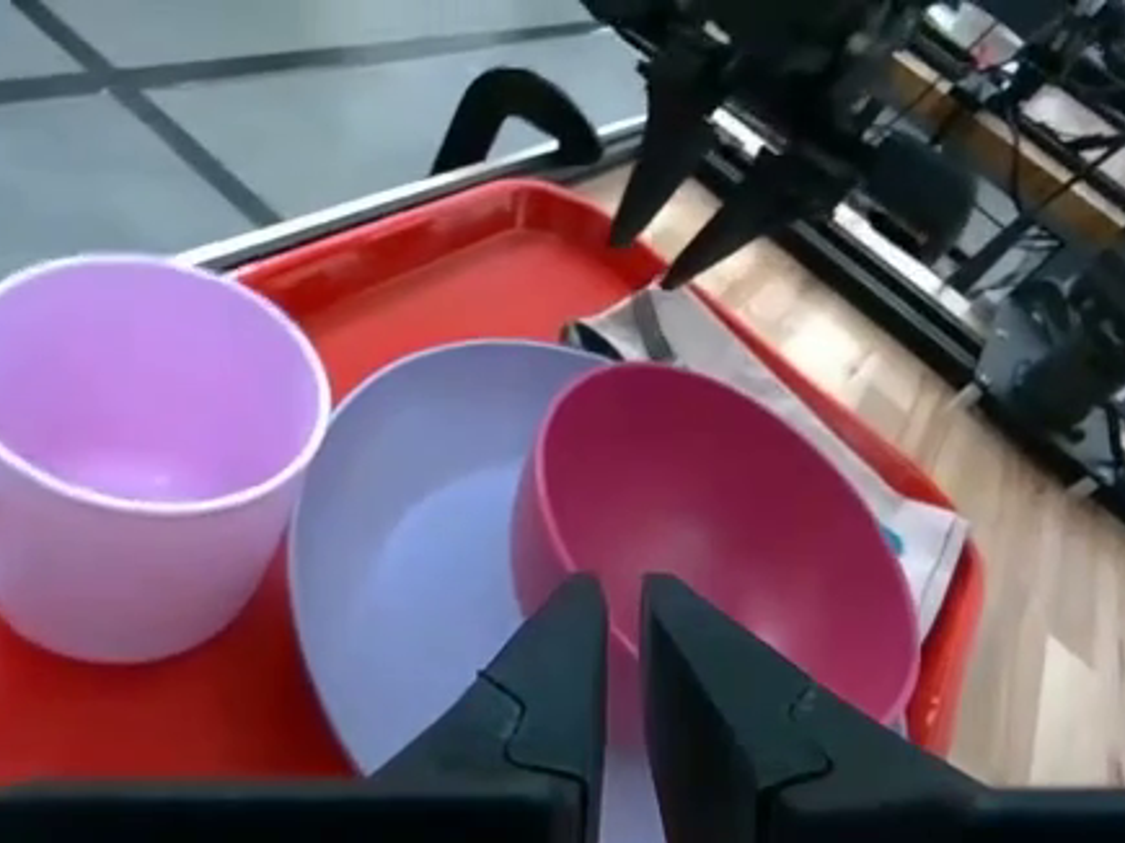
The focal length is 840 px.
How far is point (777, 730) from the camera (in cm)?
6.6
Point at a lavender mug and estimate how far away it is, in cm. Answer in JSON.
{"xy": [138, 378], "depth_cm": 25.2}
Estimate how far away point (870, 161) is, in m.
0.33
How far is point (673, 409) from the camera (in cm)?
32.9
